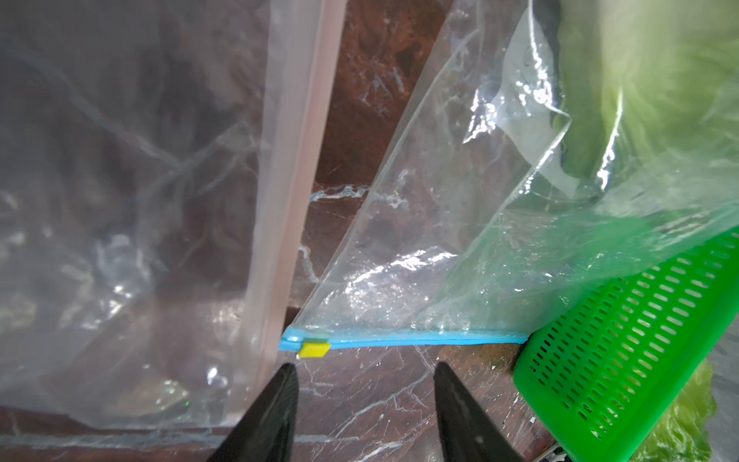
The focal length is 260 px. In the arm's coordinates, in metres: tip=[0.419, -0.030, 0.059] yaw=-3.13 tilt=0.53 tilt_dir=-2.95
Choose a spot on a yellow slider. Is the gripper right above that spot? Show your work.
Yellow slider: at (313, 349)
Spot straight below the gripper: (326, 309)
Offset right in the image ≈ -0.009 m
Offset up in the image ≈ -0.017 m
Image right, in the arm's axes = (cos(yaw), sin(yaw)) = (cos(-3.13), sin(-3.13)) = (-1.000, -0.012)
Image up, in the arm's axes = (-sin(yaw), cos(yaw)) = (0.012, -1.000)
Move = offset right × image right + offset up × image up = -0.009 × (-1.000, -0.012) + (-0.017) × (0.012, -1.000) = (0.009, 0.017) m
Goal = tip + move = (0.419, -0.030) + (0.009, 0.017) = (0.428, -0.013) m
Distance to move = √(0.009² + 0.017²) = 0.019 m
Lined up (within 0.02 m)? 0.019 < 0.02, so yes
